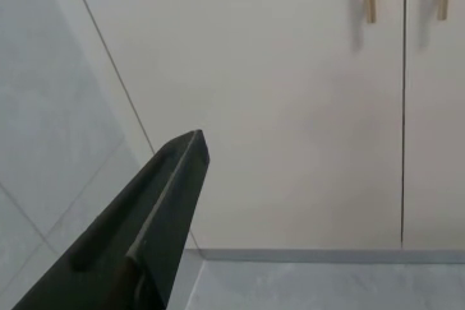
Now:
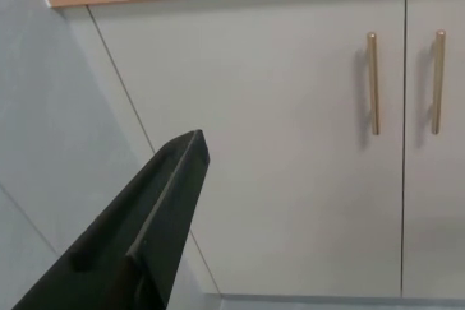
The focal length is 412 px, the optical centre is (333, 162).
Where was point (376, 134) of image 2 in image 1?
[371, 23]
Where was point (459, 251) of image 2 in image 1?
out of view
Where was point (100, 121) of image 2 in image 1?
[45, 13]
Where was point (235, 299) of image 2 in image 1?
[218, 259]
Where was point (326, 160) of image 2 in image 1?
[313, 67]
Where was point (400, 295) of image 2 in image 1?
[400, 247]
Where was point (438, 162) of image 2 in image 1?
[445, 68]
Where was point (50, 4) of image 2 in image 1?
out of view
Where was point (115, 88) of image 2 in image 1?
out of view
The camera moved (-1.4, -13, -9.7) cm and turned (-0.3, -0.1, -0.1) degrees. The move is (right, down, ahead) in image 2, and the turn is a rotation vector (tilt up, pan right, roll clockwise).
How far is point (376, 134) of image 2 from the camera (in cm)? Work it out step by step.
Match in image 1: (371, 23)
Lens distortion: small
Without the rotation = (371, 23) rotated by (0.3, 0.1, 0.1) degrees = (372, 21)
Shift in y = 21 - 134 = -113 px
Pixels from centre = 21 - 162 = -141 px
Depth = (focal length * move down - pixels from centre * move ahead) / shift = (412 * (-13) - (-141) * (-9.7)) / (-113) = (-5356 - 1367.7) / (-113) = -6723.7 / (-113) = 59.5 cm
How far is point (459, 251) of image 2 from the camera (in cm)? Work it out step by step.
Match in image 1: out of view, so can't triangulate
Estimated depth: about 78.1 cm
